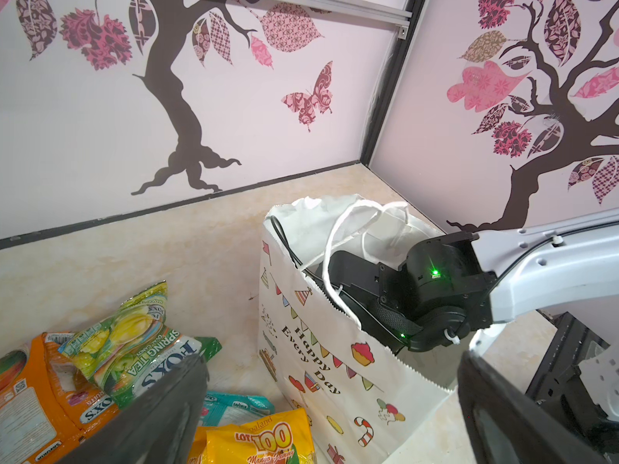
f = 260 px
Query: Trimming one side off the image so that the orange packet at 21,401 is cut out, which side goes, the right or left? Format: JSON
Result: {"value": "left"}
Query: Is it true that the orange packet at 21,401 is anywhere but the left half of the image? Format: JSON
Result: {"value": "no"}
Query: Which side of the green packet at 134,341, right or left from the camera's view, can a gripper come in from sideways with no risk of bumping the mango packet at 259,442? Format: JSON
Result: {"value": "left"}
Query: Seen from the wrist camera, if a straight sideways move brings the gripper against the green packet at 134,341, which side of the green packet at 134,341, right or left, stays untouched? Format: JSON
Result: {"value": "left"}
